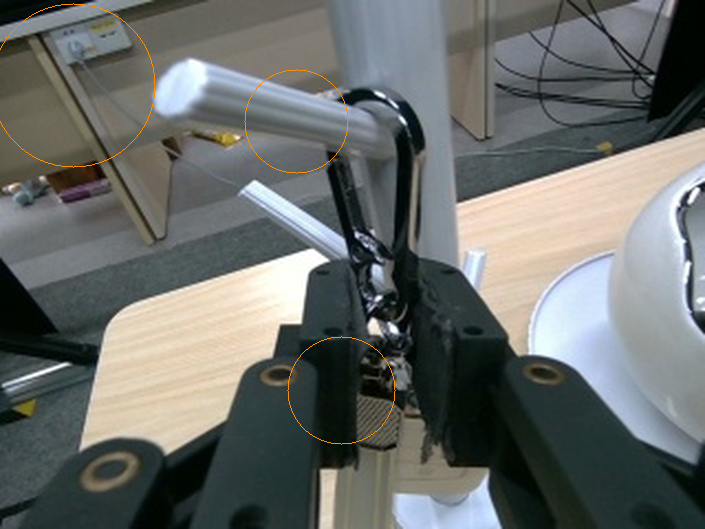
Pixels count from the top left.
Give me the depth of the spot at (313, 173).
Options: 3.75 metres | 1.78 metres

1.78 metres

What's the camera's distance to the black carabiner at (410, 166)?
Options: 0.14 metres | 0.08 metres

0.08 metres

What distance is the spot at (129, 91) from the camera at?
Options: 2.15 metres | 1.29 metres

1.29 metres

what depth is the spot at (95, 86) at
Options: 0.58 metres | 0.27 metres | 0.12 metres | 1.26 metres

1.26 metres

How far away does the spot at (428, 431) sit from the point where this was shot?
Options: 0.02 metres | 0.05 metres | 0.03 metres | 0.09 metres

0.09 metres

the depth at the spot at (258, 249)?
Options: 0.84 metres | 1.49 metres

1.49 metres

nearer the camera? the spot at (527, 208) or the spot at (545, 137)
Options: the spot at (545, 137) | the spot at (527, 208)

the spot at (527, 208)

